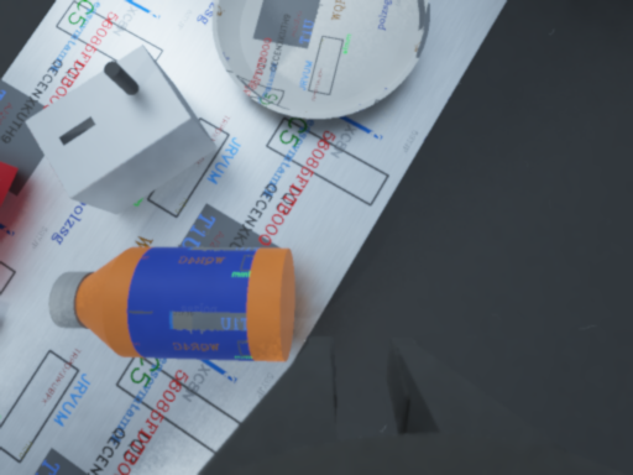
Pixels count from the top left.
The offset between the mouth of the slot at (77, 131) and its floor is 0.007 meters.
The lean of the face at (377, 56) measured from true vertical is 90 deg.
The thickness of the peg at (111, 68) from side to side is 0.008 meters.
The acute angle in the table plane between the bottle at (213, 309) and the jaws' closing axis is 0 deg.
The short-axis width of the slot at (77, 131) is 0.006 meters.
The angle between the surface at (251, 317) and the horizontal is 11 deg.
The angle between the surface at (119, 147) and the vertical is 90 deg.
